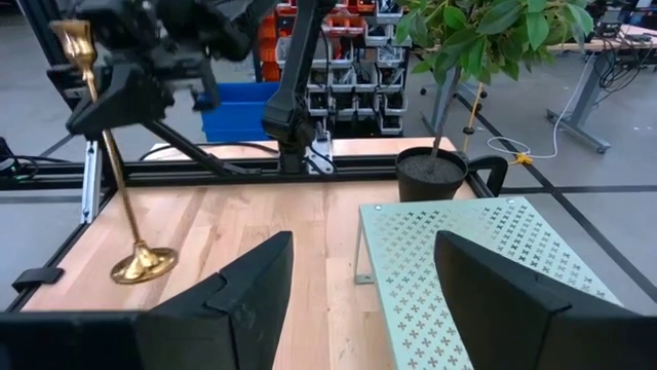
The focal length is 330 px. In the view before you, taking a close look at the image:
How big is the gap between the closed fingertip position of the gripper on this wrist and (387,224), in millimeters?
283

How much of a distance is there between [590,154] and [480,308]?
10.164ft

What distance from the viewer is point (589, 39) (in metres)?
2.122

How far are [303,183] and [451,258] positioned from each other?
1.993ft

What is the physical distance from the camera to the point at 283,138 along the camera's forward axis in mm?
634

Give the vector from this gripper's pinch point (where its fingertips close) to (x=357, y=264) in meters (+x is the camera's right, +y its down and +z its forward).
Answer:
(0.032, 0.102, 0.402)

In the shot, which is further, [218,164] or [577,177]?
[577,177]

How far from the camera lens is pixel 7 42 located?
502.9 cm

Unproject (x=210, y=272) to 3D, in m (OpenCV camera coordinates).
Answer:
(-0.180, 0.131, 0.501)

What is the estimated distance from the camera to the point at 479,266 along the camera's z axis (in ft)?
0.258

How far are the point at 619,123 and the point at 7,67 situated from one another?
268.27 inches

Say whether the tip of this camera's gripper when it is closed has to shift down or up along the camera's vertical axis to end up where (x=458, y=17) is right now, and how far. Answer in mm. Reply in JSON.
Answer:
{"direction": "up", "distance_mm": 204}

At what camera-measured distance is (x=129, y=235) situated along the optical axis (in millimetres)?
566

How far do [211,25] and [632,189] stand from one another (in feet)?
8.952

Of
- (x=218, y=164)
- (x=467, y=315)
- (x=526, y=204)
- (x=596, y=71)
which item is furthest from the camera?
(x=596, y=71)

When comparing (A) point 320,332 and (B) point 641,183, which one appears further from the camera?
(B) point 641,183

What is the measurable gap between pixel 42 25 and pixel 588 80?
3.236 metres

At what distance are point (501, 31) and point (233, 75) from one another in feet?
9.740

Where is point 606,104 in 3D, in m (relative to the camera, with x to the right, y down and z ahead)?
(2.741, -0.812, 3.257)

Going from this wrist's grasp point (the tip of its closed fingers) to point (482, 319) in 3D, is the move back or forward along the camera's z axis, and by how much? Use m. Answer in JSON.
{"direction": "back", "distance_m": 0.031}

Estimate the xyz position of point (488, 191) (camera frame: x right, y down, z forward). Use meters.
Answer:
(0.303, 0.010, 0.635)

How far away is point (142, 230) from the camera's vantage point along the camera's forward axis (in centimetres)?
57.7

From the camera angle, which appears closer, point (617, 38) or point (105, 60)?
point (105, 60)

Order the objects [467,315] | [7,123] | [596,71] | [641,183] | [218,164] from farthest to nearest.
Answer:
[7,123]
[596,71]
[641,183]
[218,164]
[467,315]

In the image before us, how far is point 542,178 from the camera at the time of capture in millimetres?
2234

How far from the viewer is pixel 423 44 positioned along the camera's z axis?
1.290 feet

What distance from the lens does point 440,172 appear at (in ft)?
1.870
